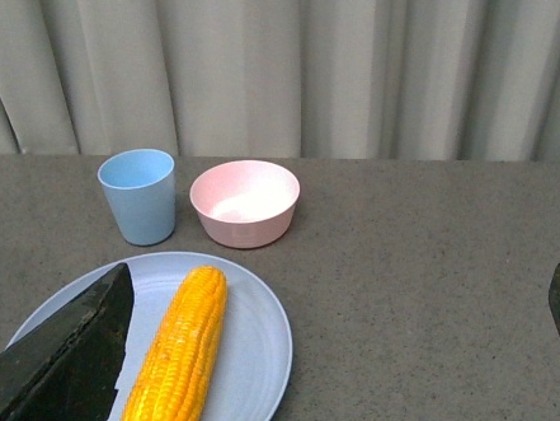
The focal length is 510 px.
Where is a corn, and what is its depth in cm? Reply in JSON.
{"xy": [166, 398], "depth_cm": 33.4}
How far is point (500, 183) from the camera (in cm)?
64.3
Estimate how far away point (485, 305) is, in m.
0.463
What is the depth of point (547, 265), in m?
0.509
